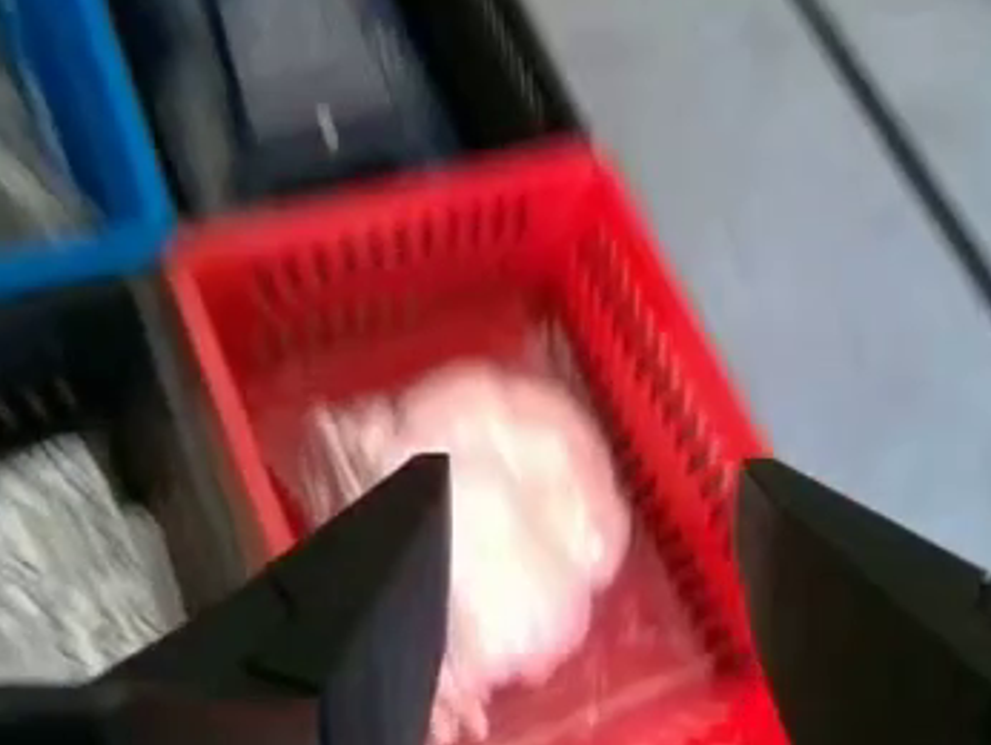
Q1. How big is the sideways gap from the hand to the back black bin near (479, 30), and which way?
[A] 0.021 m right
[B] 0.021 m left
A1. [B]

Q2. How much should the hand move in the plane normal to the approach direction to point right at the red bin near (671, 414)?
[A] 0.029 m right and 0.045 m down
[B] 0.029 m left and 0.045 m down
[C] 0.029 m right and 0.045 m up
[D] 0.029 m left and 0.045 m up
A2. [A]

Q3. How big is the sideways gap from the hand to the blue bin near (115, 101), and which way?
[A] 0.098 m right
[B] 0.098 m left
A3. [B]

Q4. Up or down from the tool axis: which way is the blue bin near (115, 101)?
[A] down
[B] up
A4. [B]

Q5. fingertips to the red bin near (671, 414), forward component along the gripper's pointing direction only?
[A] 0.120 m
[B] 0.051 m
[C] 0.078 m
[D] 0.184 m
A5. [A]

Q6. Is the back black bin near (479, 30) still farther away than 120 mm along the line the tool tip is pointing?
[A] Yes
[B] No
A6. [A]

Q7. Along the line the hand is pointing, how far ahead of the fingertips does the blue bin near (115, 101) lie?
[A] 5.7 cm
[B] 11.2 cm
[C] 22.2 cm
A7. [B]

